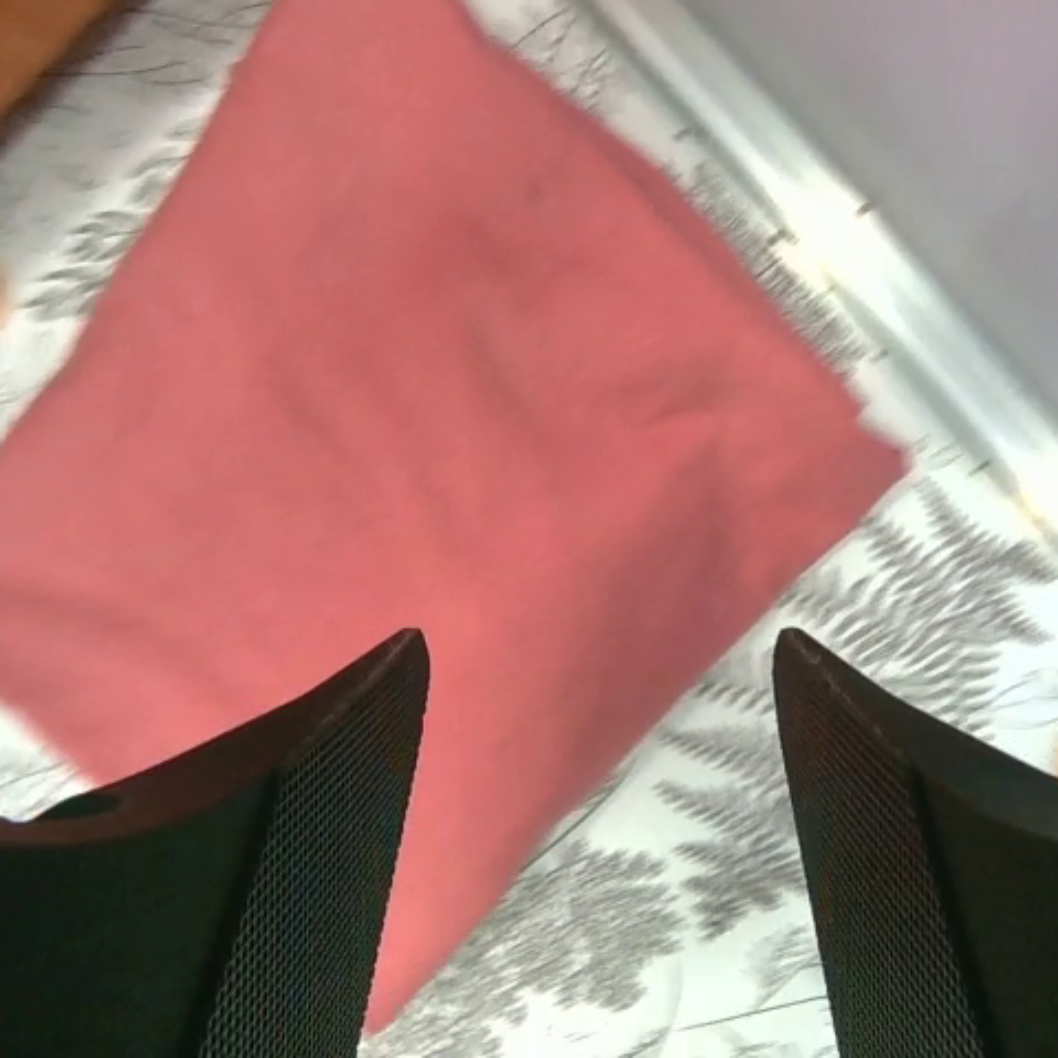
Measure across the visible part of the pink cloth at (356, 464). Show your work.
Physical size ≈ 20.5 cm
Opposite edges: (122, 269), (658, 717)
Apparent size = √((658 − 122)² + (717 − 269)²) = 699 px
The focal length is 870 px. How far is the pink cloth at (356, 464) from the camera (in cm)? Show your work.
Depth = focal length × physical size / apparent size = 870 × 20.5 / 699 = 25.5 cm
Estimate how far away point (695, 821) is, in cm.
27.3
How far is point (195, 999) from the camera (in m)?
0.07
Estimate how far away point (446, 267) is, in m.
0.24
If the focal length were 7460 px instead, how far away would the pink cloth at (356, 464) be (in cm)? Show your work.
Depth = focal length × physical size / apparent size = 7460 × 20.5 / 699 = 218.8 cm
